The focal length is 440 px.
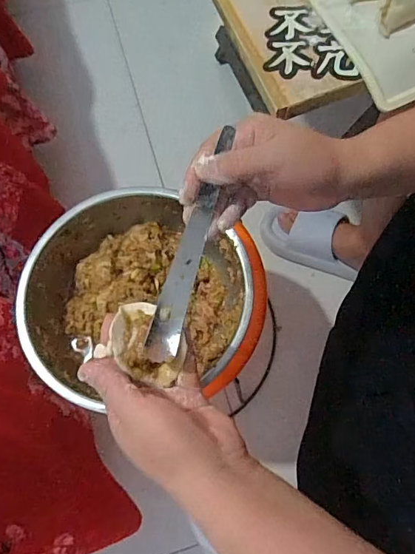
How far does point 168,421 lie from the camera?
27.3 centimetres

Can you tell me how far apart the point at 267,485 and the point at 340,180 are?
209 millimetres

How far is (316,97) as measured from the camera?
32.3cm

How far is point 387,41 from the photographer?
32.6 cm

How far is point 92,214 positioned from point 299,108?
257 millimetres

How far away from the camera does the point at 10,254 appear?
0.618 metres

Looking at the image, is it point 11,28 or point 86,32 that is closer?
point 11,28

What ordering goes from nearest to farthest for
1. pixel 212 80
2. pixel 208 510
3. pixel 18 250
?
pixel 208 510, pixel 18 250, pixel 212 80

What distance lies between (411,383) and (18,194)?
23.31 inches

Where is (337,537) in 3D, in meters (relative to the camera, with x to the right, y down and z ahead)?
(0.078, 0.154, 0.256)

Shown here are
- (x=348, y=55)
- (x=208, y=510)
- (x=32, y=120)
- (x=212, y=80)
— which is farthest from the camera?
(x=212, y=80)

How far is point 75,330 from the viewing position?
489mm

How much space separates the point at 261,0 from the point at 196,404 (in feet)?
1.065

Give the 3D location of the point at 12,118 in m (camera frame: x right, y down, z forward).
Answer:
(-0.338, -0.277, 0.790)

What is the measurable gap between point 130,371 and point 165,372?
0.027 meters

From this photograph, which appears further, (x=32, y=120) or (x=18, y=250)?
(x=32, y=120)

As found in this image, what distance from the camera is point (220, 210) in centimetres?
32.3

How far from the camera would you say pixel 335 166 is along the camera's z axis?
0.296 metres

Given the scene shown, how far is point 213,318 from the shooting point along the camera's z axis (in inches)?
19.38

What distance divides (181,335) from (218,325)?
0.168 m

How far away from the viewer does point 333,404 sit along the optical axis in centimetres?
56.9

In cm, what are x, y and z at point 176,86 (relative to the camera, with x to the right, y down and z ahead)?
(-7.3, -46.4, 106.6)
